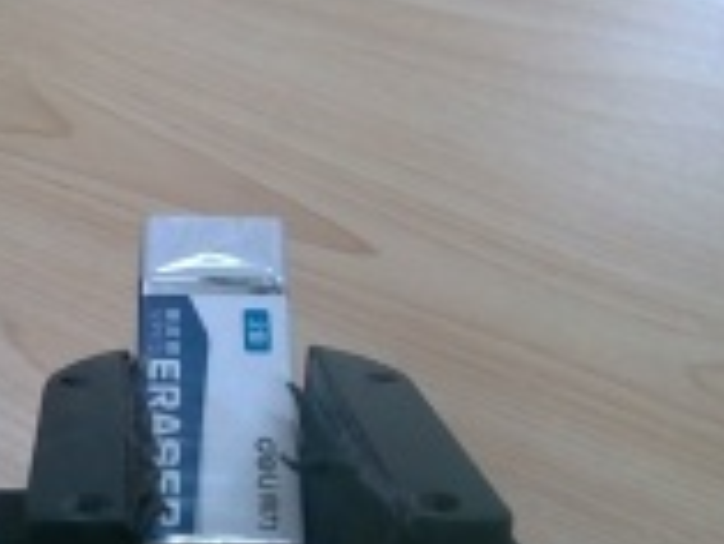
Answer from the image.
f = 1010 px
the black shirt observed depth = not in frame
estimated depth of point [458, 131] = 23.4 centimetres
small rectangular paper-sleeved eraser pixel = [219, 389]
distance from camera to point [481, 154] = 23.1 centimetres
